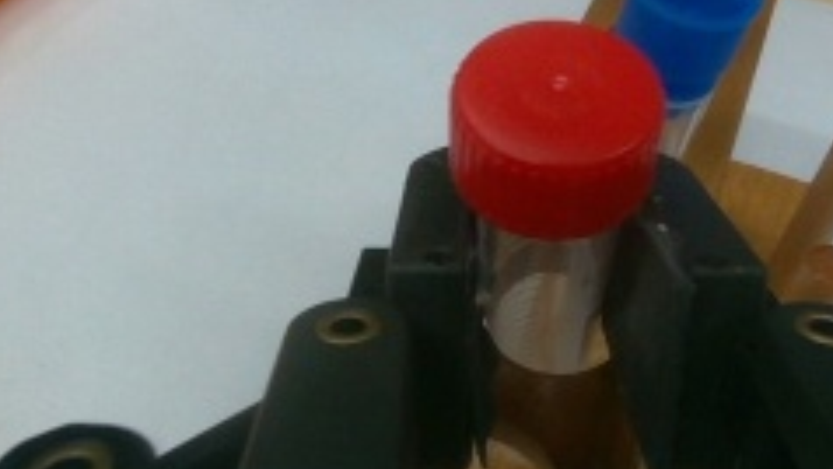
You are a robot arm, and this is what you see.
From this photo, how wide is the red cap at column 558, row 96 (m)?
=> 0.020 m
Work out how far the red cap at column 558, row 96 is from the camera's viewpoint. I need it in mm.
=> 78 mm
